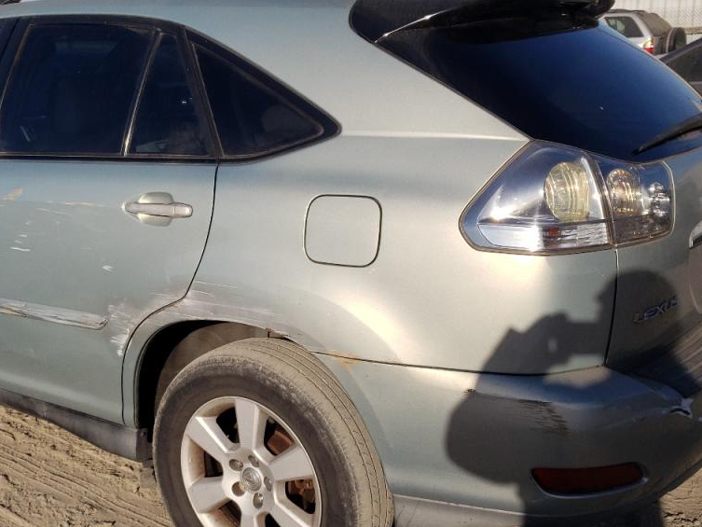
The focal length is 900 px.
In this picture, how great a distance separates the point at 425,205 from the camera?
85.7 inches

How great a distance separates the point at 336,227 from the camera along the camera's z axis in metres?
2.27

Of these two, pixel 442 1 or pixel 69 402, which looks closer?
pixel 442 1

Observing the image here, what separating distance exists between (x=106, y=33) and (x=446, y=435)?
1.71 meters

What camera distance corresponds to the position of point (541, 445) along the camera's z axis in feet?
7.04

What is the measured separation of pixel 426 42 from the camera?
2.41 metres

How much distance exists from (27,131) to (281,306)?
1261 mm

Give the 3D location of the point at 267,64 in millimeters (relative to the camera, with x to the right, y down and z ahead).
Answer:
(-238, -561, 2535)

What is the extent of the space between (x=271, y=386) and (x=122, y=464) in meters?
1.37

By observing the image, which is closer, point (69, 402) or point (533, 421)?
point (533, 421)

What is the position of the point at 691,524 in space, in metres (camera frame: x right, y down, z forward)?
(1.10, 0.85, 3.05)

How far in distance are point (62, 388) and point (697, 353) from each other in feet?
6.40

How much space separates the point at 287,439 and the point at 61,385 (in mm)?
895

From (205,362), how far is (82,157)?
0.82 m

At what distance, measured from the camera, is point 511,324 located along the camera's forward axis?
6.93 feet

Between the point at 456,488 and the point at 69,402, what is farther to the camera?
the point at 69,402

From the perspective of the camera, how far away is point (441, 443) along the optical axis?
7.30ft

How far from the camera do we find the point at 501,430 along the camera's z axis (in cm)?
215

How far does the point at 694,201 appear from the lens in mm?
2483

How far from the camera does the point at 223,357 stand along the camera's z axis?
2.48 metres

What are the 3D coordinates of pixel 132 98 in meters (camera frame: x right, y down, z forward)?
(-0.69, -0.52, 2.80)
